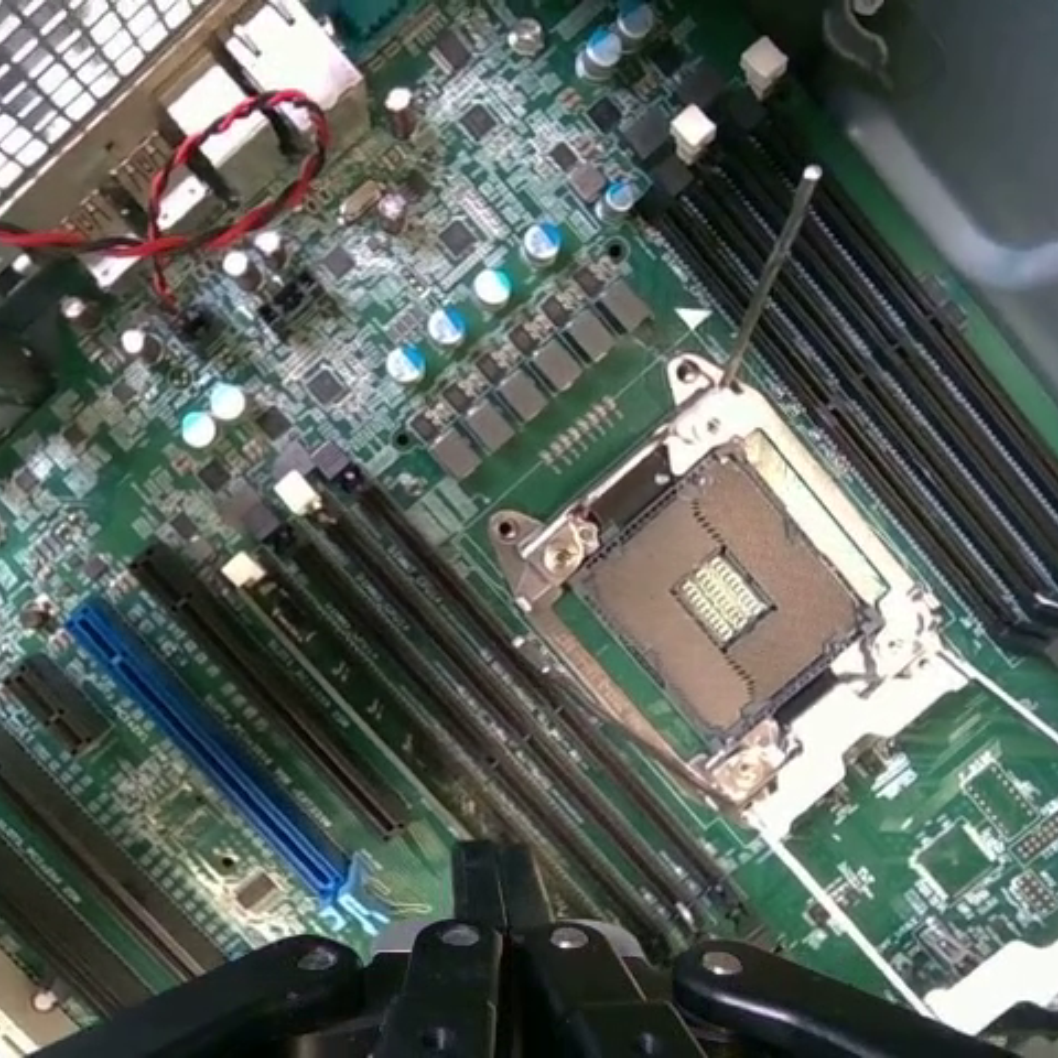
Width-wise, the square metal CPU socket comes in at 0.058 m.
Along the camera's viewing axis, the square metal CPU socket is 0.211 m out.
